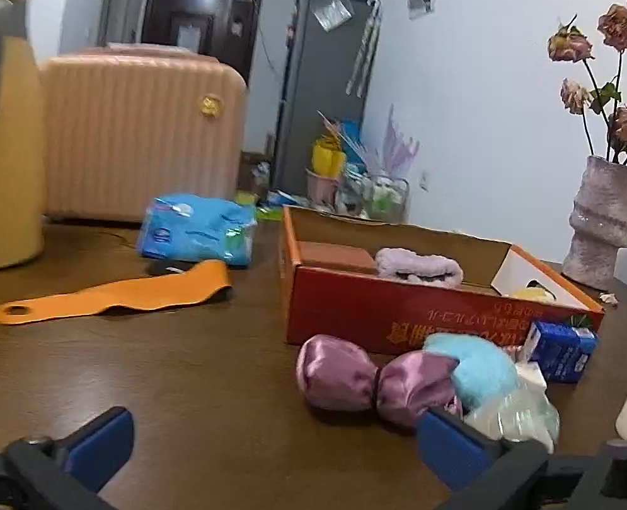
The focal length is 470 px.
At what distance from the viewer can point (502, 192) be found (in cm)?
150.7

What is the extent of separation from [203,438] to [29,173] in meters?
0.358

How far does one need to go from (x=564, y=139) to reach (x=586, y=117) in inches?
4.40

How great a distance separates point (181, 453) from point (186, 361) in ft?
0.331

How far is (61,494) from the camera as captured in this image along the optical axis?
0.065m

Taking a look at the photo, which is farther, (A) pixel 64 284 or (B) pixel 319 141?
(B) pixel 319 141

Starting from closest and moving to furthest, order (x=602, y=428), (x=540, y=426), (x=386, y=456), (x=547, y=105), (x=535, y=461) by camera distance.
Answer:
(x=535, y=461)
(x=540, y=426)
(x=386, y=456)
(x=602, y=428)
(x=547, y=105)

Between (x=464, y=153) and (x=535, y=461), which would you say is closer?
(x=535, y=461)

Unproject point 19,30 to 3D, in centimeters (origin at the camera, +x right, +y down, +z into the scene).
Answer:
(-30.1, -24.5, 38.4)

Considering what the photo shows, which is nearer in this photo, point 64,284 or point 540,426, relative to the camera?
point 540,426

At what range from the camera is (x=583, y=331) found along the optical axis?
15.84 inches

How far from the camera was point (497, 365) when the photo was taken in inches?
13.54

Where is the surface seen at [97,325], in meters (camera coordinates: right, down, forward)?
(-0.180, 0.057, 0.361)

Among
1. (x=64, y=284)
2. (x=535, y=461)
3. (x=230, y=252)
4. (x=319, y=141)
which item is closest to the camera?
(x=535, y=461)

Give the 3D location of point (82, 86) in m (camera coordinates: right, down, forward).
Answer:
(-0.297, -0.228, 0.538)

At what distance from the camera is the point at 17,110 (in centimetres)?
39.3

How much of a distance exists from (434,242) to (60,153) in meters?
0.516

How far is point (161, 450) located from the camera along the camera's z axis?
24.4cm

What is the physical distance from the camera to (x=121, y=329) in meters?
0.364

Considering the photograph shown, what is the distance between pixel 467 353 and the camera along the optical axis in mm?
355

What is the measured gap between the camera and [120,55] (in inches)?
22.45

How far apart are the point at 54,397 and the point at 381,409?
0.714 feet

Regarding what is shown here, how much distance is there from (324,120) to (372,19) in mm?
861
